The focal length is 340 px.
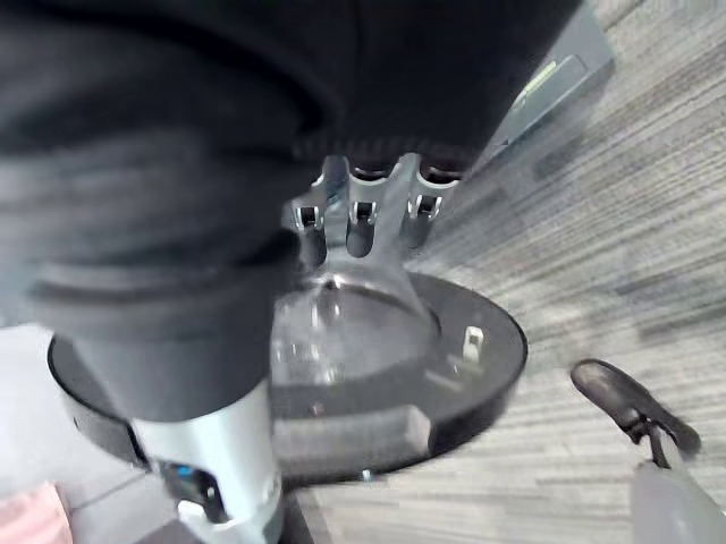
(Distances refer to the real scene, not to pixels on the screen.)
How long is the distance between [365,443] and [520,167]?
59.5 cm

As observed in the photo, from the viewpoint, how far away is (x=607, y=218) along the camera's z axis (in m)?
0.53

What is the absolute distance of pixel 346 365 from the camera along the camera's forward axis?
6.24 inches

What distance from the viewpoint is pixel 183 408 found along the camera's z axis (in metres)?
0.06

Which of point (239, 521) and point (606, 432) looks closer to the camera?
point (239, 521)

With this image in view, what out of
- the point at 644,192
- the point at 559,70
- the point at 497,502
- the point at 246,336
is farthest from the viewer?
the point at 497,502

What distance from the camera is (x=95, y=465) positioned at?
1.29m

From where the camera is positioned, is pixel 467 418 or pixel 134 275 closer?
pixel 134 275

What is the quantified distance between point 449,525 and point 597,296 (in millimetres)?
706

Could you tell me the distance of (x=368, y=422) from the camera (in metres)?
0.14

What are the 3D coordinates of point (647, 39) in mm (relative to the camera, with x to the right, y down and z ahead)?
(384, -328, 447)

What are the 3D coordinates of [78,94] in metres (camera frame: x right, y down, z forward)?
(-0.027, -0.019, 0.033)

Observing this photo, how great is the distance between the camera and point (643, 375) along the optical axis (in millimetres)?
541

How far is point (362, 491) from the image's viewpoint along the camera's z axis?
1134mm

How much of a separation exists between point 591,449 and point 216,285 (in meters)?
0.78

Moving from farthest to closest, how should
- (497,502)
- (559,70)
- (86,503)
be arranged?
(86,503), (497,502), (559,70)

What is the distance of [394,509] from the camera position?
103.9 cm

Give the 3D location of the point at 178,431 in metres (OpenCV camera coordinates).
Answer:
(-0.033, 0.027, 0.066)

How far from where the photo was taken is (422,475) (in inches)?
36.46

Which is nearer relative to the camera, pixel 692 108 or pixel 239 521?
pixel 239 521

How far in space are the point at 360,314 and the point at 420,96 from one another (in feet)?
0.47

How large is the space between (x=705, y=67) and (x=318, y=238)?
57.7cm

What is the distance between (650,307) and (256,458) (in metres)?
0.64
